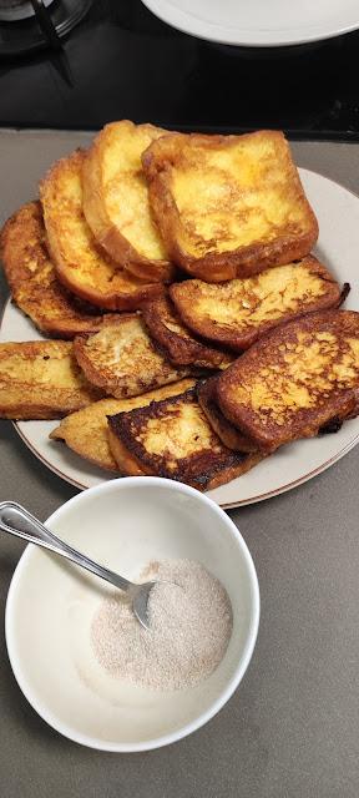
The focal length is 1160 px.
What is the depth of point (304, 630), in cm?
64.0
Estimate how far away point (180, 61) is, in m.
0.89
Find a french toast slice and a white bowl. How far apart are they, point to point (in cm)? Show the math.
French toast slice: pixel (228, 202), depth ≈ 72.2 cm
White bowl: pixel (77, 596), depth ≈ 60.0 cm
Difference across the image ≈ 23.9 cm
Depth difference = 72.2 − 60.0 = 12.2 cm
Total distance = √(difference across the image² + depth difference²) = √(23.9² + 12.2²) = 26.8 cm
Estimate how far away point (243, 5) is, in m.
0.76
